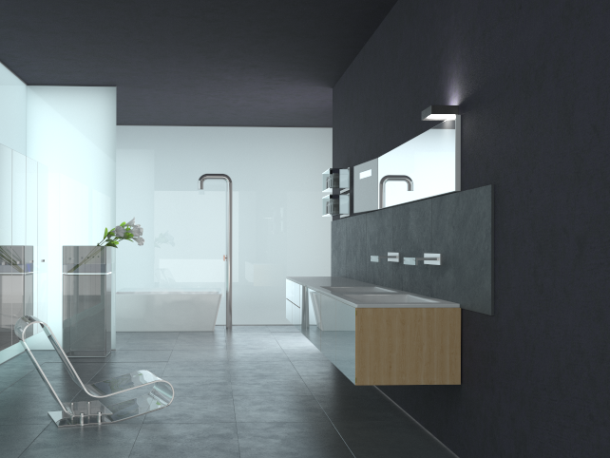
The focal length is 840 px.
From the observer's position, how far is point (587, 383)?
3.92 metres

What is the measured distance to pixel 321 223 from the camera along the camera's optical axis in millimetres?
16138

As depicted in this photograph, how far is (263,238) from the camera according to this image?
16.0 metres

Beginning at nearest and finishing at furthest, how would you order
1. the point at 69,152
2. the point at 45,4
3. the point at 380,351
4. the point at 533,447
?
the point at 533,447 → the point at 380,351 → the point at 45,4 → the point at 69,152

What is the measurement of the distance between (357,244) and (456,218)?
407 cm

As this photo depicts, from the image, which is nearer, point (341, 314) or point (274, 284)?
point (341, 314)

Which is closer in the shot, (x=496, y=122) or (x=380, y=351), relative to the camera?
(x=496, y=122)

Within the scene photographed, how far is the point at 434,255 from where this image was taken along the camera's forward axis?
6488mm

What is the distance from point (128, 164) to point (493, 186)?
1149 centimetres

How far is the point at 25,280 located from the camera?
998 centimetres

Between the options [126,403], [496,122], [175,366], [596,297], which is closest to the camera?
[596,297]

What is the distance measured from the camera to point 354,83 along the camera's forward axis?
10.4m

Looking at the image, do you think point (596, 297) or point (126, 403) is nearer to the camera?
point (596, 297)

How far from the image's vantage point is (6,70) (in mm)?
10677

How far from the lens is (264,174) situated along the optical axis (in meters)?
16.0

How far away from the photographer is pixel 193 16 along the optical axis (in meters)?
8.46

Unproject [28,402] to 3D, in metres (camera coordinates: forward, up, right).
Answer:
(7.82, -1.64, -2.61)

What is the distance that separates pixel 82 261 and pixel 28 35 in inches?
127

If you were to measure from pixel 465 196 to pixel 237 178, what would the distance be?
34.5 ft

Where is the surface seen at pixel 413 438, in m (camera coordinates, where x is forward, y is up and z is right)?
(6.51, -1.62, 0.84)

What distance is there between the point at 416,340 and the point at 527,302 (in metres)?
1.30

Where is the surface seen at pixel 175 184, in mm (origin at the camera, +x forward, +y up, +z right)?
(15851, 835, -2454)

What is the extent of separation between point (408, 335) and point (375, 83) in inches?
156
